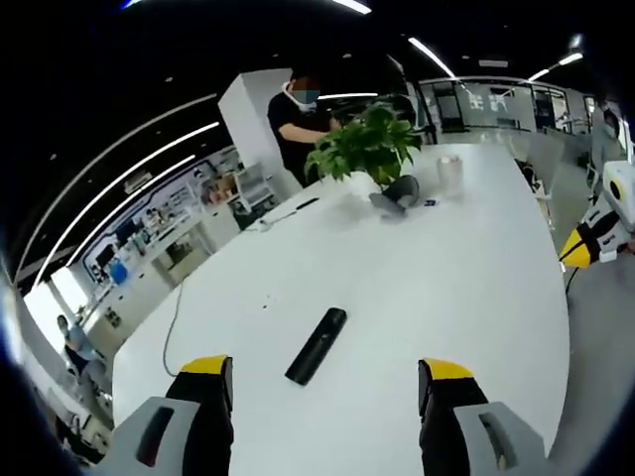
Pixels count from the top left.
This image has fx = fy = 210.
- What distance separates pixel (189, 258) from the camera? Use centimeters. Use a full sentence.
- Pixel (189, 258) is at a depth of 358.2 cm.
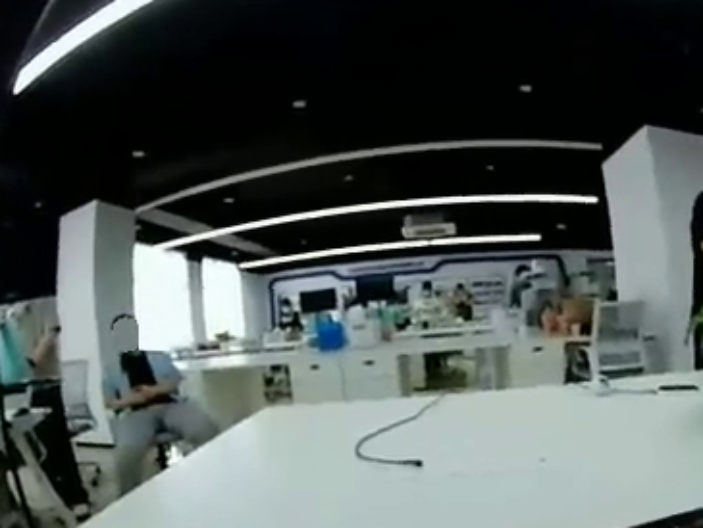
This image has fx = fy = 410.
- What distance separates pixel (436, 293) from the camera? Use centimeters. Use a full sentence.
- Pixel (436, 293) is at a depth of 544.5 cm.
